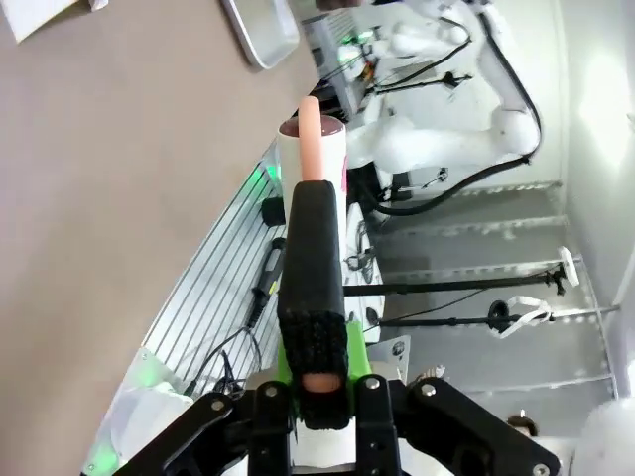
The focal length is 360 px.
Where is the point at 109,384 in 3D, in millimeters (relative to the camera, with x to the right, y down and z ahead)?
(-235, 140, 327)

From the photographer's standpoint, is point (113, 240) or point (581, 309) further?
point (581, 309)

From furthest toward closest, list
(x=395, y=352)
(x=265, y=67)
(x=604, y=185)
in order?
1. (x=604, y=185)
2. (x=395, y=352)
3. (x=265, y=67)

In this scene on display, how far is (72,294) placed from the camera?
29.6 cm

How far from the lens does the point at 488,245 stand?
3.745 meters

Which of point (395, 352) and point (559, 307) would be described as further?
point (559, 307)

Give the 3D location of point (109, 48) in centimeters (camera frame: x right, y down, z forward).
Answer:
(-25.9, -25.2, 32.6)

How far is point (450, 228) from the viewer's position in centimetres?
408.4

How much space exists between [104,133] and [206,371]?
49.9cm

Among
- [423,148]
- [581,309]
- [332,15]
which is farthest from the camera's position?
[581,309]

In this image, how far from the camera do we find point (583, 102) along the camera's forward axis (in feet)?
8.738

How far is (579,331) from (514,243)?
1.254 meters

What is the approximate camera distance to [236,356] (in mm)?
772

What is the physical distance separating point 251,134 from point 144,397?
501mm

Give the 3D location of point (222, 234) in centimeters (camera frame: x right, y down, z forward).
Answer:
(-22.7, -4.9, 77.6)

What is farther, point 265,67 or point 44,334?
point 265,67

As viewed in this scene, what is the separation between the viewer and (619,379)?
235.3cm

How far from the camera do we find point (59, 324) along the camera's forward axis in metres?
0.276

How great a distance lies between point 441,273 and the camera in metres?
3.688

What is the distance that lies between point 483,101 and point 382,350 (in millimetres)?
3039

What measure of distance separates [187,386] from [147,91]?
1.653 feet

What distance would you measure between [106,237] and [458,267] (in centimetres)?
373.5

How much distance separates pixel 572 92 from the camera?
9.294ft
